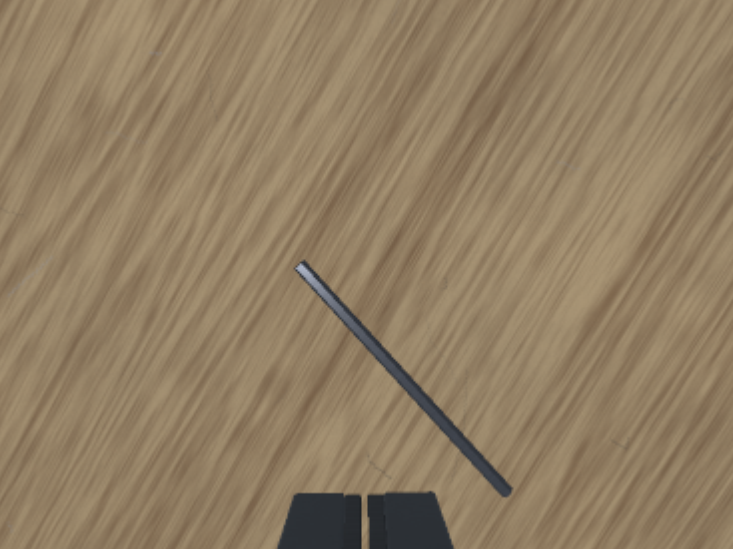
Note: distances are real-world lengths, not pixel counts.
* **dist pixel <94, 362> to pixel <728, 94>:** 15.0 centimetres
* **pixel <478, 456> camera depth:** 16.8 centimetres
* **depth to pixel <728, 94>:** 15.7 centimetres
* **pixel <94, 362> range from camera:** 16.6 centimetres
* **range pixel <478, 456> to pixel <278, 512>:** 4.7 centimetres
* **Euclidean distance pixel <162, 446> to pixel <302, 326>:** 4.2 centimetres
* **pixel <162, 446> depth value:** 17.0 centimetres
